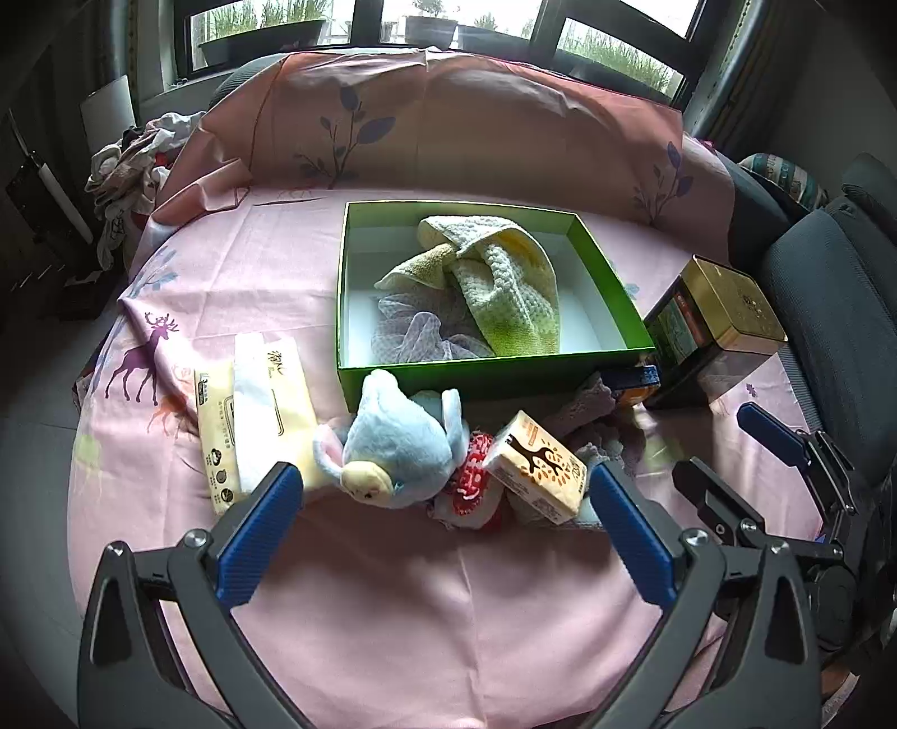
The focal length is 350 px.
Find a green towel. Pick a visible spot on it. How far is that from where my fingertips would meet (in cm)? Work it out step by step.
Where the fingertips would meet: at (449, 456), depth ≈ 13.1 cm
Green towel: at (503, 272), depth ≈ 26.9 cm
Forward = object depth − fingertip depth = 26.9 − 13.1 = 13.8 cm
Right of the fingertips ≈ 4.3 cm
Down from the fingertips ≈ -11.1 cm
Total distance = √(forward² + right² + down²) = √(13.8² + 4.3² + (-11.1)²) = 18.2 cm
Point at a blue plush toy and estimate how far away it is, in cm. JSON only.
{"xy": [400, 451], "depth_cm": 17.0}
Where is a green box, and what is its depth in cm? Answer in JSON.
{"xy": [602, 330], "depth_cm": 34.7}
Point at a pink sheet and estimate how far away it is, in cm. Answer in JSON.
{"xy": [381, 618], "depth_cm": 18.7}
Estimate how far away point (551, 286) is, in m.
0.32
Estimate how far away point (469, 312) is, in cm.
30.9
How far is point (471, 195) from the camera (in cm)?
47.9
